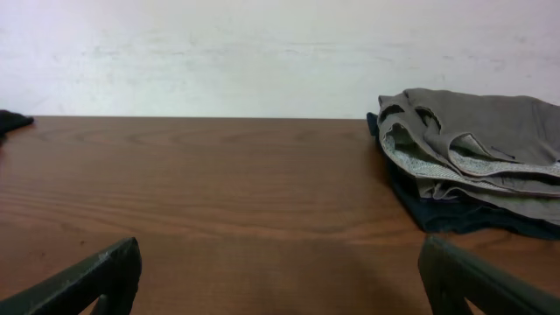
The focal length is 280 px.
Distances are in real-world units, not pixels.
what is distance between pixel (87, 262) and pixel (222, 87)
=> Best guess: 21.7 in.
What's the camera's distance to pixel (533, 237)?
=> The camera is 12.5 in from pixel (533, 237).
depth from camera for pixel (87, 262)
=> It's 2.9 in away.
Estimate how far from the lens pixel (222, 87) is.
=> I'd say 23.4 in.
What depth does the camera see pixel (378, 254) at?
=> That's 12.0 in.
How distant is pixel (473, 142) from pixel (186, 63)?
=> Straight line: 20.1 in.
I need to know: is pixel (269, 195) over 31 in from the camera?
=> No.
